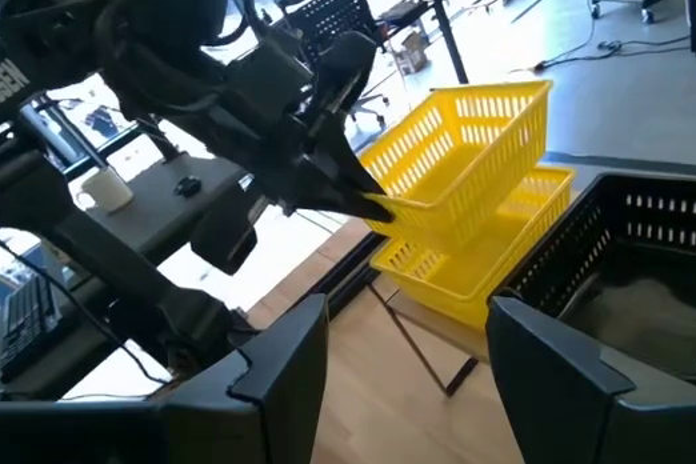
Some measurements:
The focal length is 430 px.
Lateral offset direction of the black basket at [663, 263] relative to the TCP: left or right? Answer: right
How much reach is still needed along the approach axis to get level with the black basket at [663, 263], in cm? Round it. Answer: 20
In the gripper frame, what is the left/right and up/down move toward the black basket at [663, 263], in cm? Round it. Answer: 21 right, then 7 down
